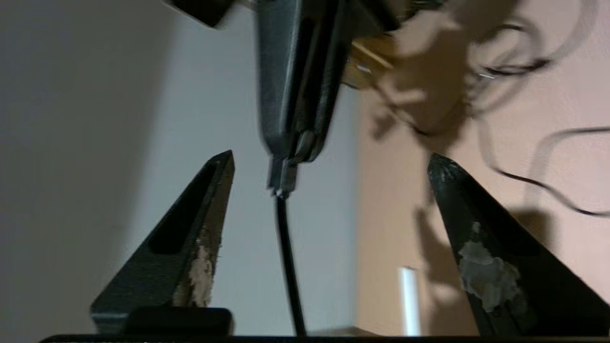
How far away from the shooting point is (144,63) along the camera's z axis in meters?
0.405

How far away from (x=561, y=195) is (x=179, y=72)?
1.636ft

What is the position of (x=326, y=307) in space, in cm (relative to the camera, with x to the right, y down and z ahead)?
(3.6, 21.8, 51.5)

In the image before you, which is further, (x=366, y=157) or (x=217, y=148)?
(x=366, y=157)

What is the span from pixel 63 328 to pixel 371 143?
1.688 feet

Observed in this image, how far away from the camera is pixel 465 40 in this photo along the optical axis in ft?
1.551

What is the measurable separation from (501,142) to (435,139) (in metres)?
0.097

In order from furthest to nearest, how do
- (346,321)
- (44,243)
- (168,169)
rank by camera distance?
1. (346,321)
2. (168,169)
3. (44,243)

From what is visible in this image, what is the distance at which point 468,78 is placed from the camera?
0.456 m

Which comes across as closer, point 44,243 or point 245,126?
point 44,243

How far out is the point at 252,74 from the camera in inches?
20.36

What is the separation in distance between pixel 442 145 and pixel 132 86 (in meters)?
0.441

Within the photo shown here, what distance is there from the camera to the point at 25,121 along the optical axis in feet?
1.040

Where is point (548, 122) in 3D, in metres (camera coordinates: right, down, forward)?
(0.288, -0.065, 0.360)

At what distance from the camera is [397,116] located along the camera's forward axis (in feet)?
1.812

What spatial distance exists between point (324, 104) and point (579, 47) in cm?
39.6

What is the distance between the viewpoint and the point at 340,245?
0.563 m

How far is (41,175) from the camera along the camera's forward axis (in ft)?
1.041

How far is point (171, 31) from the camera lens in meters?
0.438

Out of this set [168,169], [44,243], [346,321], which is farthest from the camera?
[346,321]

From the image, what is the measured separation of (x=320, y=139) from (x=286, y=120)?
0.064 ft

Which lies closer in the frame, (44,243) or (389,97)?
(44,243)

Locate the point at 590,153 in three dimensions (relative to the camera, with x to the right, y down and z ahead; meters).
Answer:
(0.302, -0.025, 0.322)
